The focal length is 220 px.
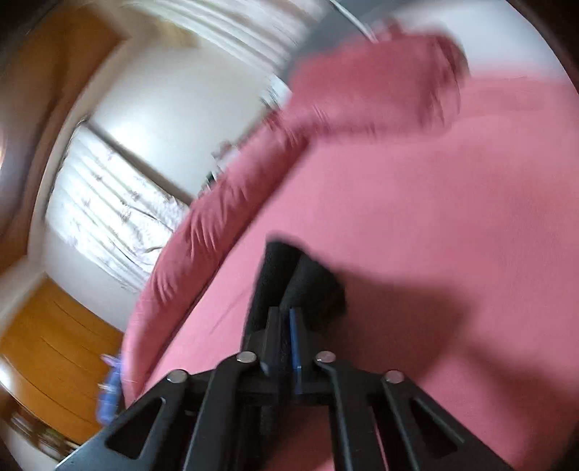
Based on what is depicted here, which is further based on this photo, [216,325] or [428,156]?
[216,325]

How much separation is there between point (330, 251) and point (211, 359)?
39.2 cm

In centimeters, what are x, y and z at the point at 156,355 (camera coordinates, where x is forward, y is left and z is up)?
(79.8, 56.4, -45.6)

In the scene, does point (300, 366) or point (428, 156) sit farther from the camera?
point (428, 156)

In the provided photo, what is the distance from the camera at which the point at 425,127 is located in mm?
370

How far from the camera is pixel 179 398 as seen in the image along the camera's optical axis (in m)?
0.05

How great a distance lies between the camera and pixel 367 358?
0.23 meters

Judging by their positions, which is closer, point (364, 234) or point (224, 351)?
point (364, 234)

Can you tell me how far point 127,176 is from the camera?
6.887 ft

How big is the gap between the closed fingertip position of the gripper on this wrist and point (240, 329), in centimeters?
39.1

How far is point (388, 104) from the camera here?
430 mm

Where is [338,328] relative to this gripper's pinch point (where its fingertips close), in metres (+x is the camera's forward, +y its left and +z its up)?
(0.166, -0.075, -0.070)

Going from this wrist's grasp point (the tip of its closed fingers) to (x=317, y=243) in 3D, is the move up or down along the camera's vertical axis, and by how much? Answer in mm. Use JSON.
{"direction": "up", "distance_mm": 56}

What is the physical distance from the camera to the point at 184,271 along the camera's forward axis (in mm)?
771

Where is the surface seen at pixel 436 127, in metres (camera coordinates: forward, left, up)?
(0.343, -0.332, 0.272)

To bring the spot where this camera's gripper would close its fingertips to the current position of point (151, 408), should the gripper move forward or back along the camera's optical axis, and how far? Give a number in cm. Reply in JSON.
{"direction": "back", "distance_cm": 8.1}

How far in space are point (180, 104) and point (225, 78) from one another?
0.65m

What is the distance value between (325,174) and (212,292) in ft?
1.78

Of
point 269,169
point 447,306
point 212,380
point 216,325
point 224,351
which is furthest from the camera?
point 269,169

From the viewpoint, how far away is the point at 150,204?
2.29 metres

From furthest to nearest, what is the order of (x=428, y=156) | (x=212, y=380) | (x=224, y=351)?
(x=224, y=351) → (x=428, y=156) → (x=212, y=380)

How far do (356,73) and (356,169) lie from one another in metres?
0.34

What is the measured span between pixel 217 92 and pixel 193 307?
2607mm

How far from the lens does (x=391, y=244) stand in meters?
0.31

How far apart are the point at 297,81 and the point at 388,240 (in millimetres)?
887

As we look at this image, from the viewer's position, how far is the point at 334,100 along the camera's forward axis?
59.2 cm

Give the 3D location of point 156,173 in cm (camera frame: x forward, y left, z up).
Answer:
(237.1, 162.3, 100.8)
